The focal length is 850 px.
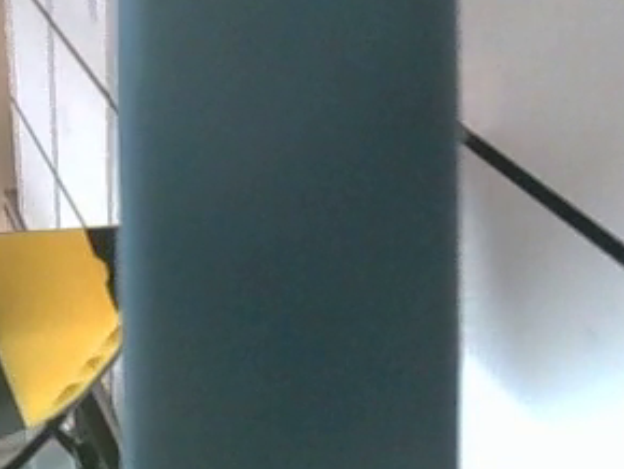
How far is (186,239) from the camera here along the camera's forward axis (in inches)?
1.91

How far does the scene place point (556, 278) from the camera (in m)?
0.165

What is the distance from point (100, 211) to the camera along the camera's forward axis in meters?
0.438

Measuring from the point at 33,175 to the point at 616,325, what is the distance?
48.6 cm

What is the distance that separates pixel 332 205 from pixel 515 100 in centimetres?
12.4

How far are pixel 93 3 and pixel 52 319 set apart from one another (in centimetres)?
20.0

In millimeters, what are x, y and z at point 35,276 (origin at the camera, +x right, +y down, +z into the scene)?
(-76, 11, 230)

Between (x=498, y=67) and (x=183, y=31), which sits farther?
(x=498, y=67)

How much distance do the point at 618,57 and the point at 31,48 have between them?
434 millimetres

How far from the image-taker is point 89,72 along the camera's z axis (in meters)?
0.405

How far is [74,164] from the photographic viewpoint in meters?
0.464

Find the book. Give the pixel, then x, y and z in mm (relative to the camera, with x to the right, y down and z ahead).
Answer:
(289, 214), at (-1, -1, 48)

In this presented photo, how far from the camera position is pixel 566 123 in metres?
0.154

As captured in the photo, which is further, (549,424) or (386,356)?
(549,424)

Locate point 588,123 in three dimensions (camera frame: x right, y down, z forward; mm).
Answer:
(48, -19, 150)

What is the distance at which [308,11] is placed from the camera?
0.156 ft

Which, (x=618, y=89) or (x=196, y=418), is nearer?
(x=196, y=418)

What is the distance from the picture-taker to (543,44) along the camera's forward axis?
0.508ft
